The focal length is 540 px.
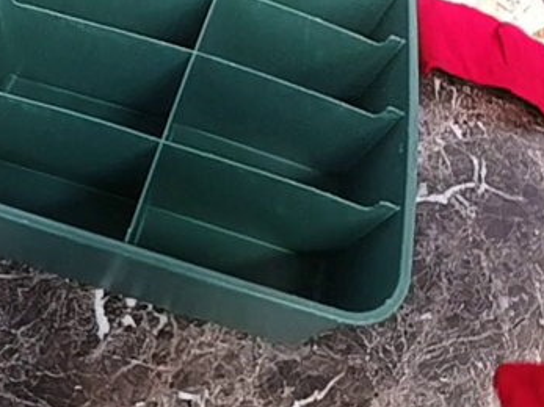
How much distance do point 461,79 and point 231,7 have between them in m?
0.229

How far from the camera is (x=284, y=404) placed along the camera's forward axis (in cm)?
27.0

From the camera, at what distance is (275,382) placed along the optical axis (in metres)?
0.274

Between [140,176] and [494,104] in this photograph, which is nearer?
[140,176]

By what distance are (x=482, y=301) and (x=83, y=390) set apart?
0.840ft

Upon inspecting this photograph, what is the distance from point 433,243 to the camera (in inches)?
13.73

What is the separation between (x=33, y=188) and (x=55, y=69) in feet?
0.242

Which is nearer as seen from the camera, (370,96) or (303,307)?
(303,307)

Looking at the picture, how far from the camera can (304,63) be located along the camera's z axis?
1.112ft

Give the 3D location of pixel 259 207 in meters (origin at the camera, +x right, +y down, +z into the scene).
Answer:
(-0.006, 0.002, 0.272)

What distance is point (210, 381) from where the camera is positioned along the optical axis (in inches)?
10.37

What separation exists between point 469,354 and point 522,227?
0.121m

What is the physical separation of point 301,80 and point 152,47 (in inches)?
4.61

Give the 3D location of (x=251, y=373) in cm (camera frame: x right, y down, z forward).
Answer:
(-1.0, 8.9, 27.2)

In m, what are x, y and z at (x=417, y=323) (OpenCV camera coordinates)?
(0.091, 0.072, 0.318)

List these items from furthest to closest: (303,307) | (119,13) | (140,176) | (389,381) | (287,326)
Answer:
(119,13)
(389,381)
(140,176)
(287,326)
(303,307)

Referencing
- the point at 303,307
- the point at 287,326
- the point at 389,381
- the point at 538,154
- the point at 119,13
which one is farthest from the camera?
the point at 538,154

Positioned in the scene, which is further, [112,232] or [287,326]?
[112,232]

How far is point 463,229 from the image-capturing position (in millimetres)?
363

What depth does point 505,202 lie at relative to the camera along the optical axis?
0.390m

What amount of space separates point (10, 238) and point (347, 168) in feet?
0.651

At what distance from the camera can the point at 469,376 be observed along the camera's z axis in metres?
0.313

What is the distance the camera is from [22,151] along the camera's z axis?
264mm
